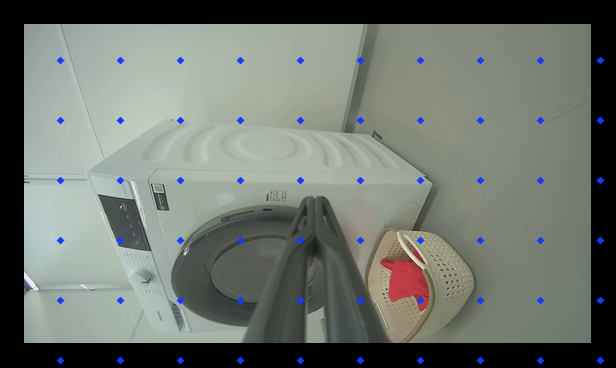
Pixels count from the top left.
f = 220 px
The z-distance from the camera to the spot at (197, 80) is 33.8 inches.
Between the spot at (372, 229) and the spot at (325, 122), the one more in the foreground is the spot at (372, 229).
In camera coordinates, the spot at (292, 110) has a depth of 39.6 inches.
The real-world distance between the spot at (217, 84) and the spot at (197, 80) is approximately 3.0 inches.
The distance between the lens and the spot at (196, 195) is 17.9 inches.
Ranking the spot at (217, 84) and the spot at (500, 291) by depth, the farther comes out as the spot at (217, 84).
